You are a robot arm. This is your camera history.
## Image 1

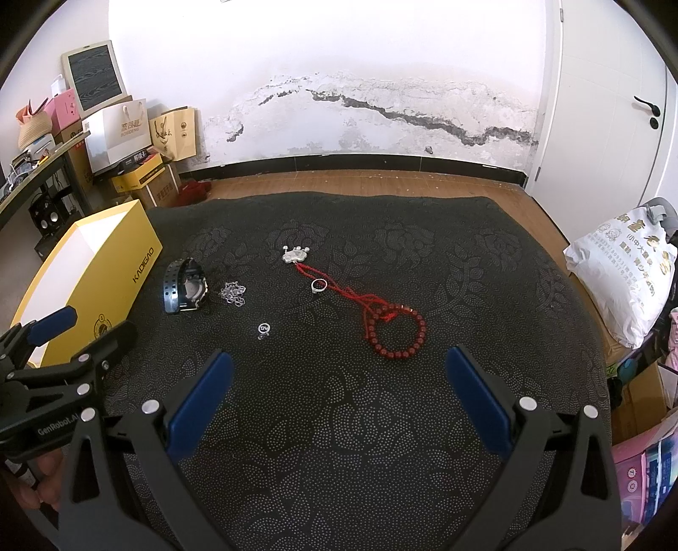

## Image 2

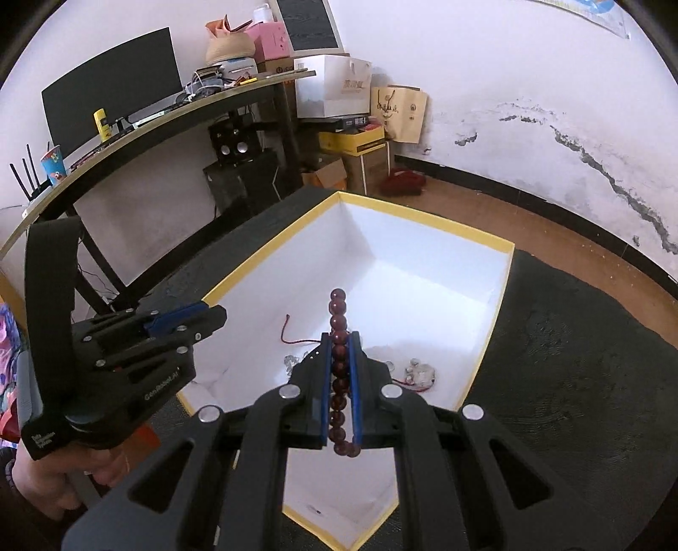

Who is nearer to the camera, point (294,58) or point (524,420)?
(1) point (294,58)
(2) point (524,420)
(2) point (524,420)

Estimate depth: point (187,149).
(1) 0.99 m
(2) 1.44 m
(1) 0.99 m

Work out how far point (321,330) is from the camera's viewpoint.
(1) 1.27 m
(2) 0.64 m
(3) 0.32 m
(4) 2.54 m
(3) 0.32 m

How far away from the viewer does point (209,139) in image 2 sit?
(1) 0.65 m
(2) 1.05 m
(2) 1.05 m

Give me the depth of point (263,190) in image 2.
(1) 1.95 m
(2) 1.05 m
(2) 1.05 m

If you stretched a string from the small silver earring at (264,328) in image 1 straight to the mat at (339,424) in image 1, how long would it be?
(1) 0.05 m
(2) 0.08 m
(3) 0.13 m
(3) 0.13 m

